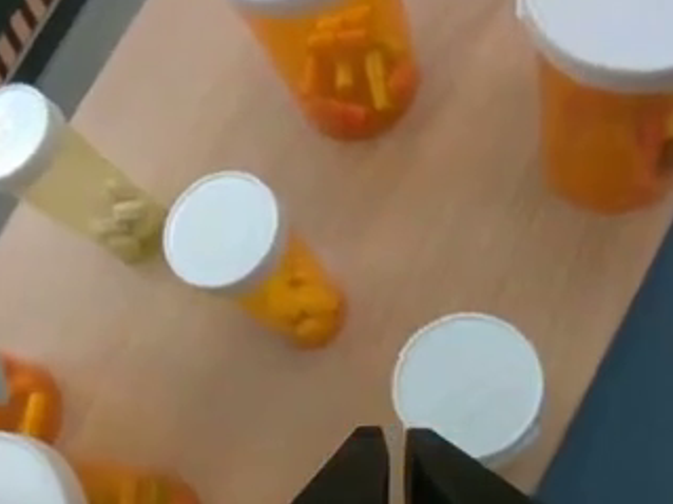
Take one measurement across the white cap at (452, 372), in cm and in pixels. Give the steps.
True size ≈ 2.8 cm
Edges: (401, 348), (542, 415)
Size in pixels = √((542 − 401)² + (415 − 348)²) = 156 px
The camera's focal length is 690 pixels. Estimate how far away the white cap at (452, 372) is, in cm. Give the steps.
Depth = focal length × true size / size in pixels = 690 × 2.8 / 156 = 12.4 cm
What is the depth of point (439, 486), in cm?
8.2
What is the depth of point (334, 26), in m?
0.16
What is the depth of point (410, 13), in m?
0.22
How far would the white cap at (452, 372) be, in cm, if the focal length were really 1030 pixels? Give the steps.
Depth = focal length × true size / size in pixels = 1030 × 2.8 / 156 = 18.5 cm
